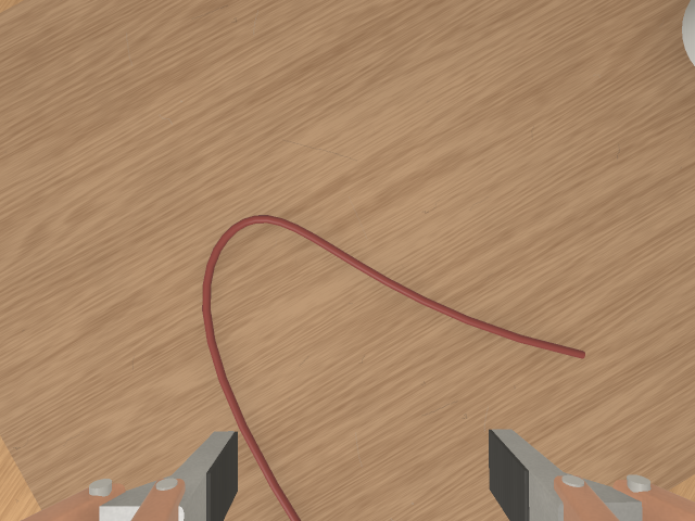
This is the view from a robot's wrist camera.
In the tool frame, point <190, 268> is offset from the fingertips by 9 cm left, 6 cm up and 10 cm forward.
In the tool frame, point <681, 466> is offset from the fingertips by 19 cm right, 5 cm down and 11 cm forward.
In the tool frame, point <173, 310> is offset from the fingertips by 10 cm left, 4 cm up and 10 cm forward.
